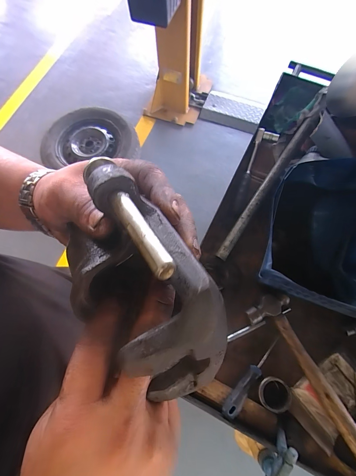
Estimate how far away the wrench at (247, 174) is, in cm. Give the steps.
Opposite edges: (272, 132), (233, 211)
Physical span across the view ≈ 20.9 cm
Span in the image = √((272 - 233)² + (211 - 132)²) = 88 px
Focal length ≈ 250 px
Depth = focal length · physical span / span in the image = 250 · 20.9 / 88 = 59.4 cm
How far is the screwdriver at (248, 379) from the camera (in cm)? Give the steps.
Opposite edges: (277, 335), (229, 419)
Physical span across the view ≈ 17.2 cm
Span in the image = √((277 - 229)² + (419 - 335)²) = 97 px
Depth = focal length · physical span / span in the image = 250 · 17.2 / 97 = 44.3 cm
